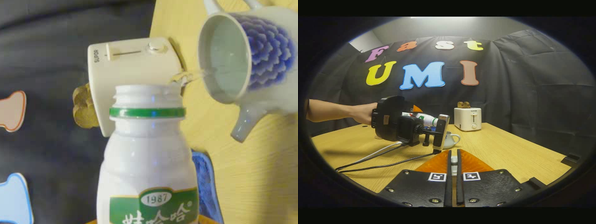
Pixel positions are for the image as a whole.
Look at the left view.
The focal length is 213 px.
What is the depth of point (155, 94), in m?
0.096
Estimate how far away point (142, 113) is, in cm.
9.4
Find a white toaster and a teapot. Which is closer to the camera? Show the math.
White toaster: pixel (131, 66), depth ≈ 34.7 cm
Teapot: pixel (262, 59), depth ≈ 9.4 cm
Depths: 9.4 < 34.7
Answer: teapot
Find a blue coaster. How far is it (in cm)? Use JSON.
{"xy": [205, 184], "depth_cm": 33.2}
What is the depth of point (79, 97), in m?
0.414
